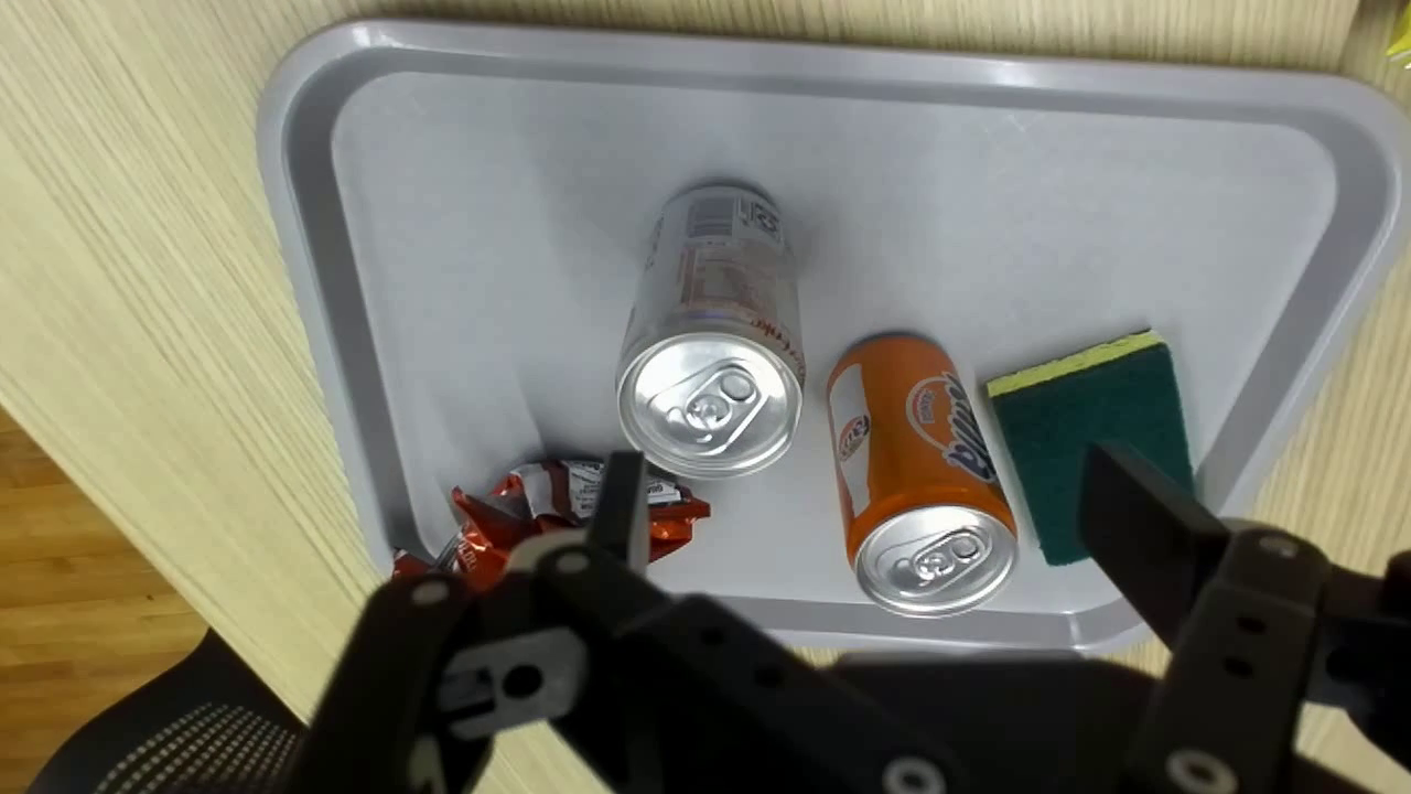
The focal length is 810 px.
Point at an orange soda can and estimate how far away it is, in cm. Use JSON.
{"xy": [900, 431], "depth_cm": 27.8}
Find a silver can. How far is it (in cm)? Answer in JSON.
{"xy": [723, 266], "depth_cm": 24.5}
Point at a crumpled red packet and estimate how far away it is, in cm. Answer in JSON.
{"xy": [486, 542], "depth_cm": 33.1}
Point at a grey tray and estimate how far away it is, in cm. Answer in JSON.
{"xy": [839, 67], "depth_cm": 25.8}
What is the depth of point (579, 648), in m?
0.107
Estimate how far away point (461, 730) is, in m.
0.108
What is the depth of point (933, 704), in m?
0.090
